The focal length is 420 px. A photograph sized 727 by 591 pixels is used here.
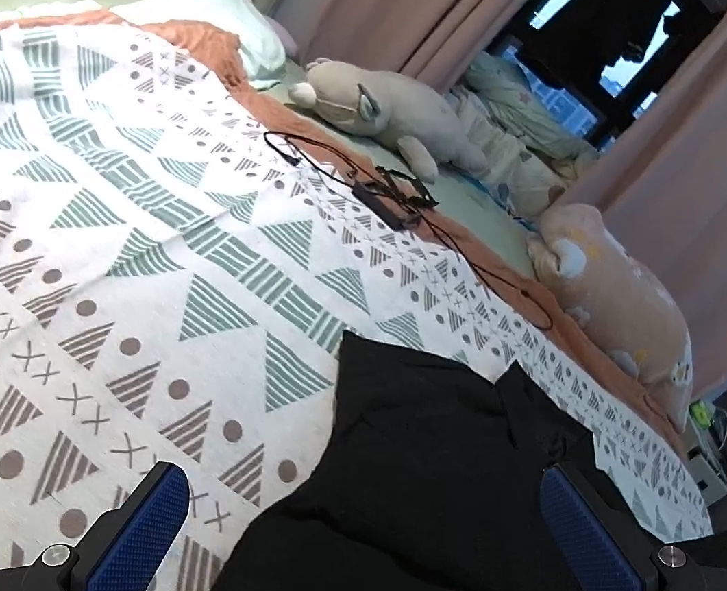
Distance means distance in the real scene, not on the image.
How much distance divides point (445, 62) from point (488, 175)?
16.36 inches

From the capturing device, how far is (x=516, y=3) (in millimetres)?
1063

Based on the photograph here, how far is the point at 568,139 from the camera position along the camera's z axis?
1.447 metres

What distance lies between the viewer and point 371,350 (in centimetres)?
38.5

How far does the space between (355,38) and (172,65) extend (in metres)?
0.919

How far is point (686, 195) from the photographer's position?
1.167 m

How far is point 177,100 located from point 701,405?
193.9cm

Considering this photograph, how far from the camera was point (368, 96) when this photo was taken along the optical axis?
878mm

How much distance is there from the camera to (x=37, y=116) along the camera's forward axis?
338mm

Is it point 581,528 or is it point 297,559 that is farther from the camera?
point 297,559

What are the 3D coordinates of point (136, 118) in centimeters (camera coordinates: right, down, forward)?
(-29.1, -23.9, 45.9)

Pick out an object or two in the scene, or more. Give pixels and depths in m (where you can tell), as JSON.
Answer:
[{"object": "black cable", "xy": [392, 194]}, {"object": "patterned bedspread", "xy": [98, 249], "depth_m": 0.290}]

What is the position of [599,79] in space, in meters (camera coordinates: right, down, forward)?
(1.148, -1.094, 1.642)

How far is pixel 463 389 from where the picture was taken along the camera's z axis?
410mm

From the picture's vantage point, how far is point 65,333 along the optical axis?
0.222 metres

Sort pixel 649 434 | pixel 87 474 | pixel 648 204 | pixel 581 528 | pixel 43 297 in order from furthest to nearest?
pixel 648 204 → pixel 649 434 → pixel 43 297 → pixel 87 474 → pixel 581 528

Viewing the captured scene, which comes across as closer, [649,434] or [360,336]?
[360,336]

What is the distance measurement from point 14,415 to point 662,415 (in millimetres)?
1209
